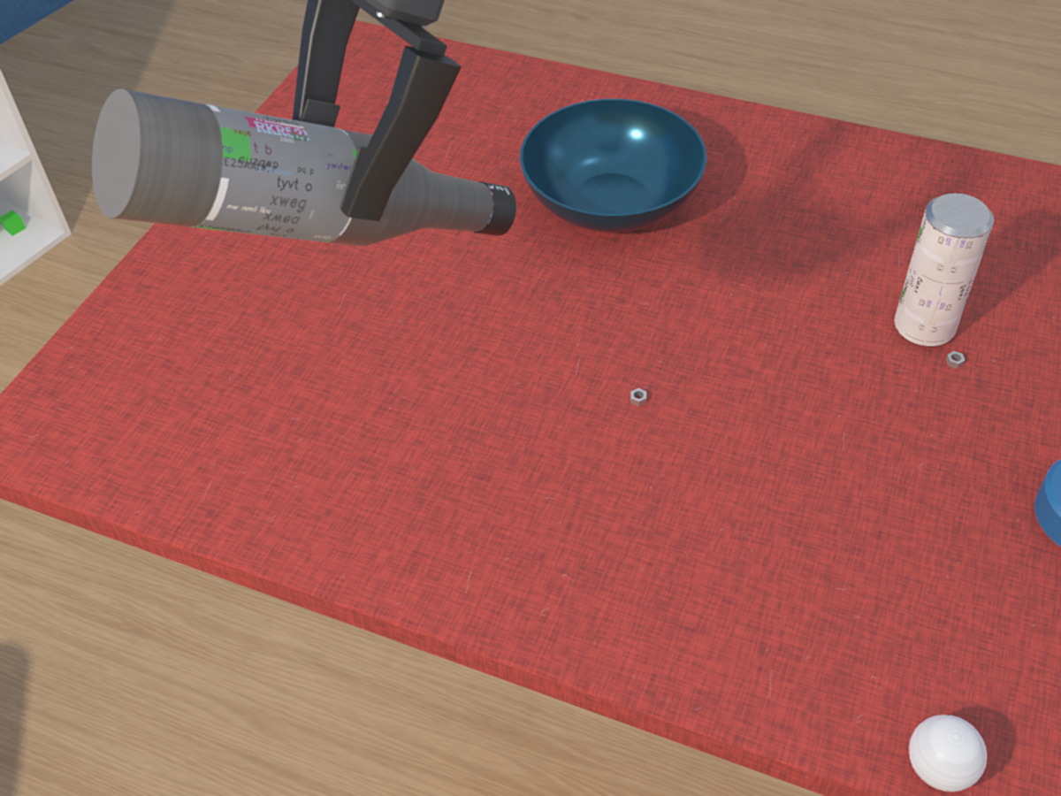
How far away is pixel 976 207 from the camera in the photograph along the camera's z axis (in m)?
0.955

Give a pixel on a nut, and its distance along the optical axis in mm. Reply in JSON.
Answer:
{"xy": [638, 394], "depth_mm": 1011}

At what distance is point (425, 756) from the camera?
1.788 meters

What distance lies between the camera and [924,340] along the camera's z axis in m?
1.029

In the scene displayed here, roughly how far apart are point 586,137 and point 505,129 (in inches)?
3.98

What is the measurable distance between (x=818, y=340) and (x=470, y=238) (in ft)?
1.128

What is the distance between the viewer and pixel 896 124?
9.006 ft

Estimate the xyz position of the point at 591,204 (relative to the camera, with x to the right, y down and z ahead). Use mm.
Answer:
(61, -190, 1171)

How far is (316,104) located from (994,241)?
73.7cm

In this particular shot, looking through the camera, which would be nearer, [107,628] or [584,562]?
[584,562]

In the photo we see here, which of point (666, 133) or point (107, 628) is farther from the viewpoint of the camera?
point (107, 628)

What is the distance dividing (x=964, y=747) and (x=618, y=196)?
2.054 feet

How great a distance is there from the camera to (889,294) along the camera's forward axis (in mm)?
1083

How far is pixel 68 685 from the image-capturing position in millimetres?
1885

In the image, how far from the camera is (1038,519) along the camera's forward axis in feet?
2.992

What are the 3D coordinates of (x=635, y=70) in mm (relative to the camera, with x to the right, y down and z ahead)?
(257, -804, 2917)

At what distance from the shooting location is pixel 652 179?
3.902 feet

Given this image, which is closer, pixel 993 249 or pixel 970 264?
pixel 970 264
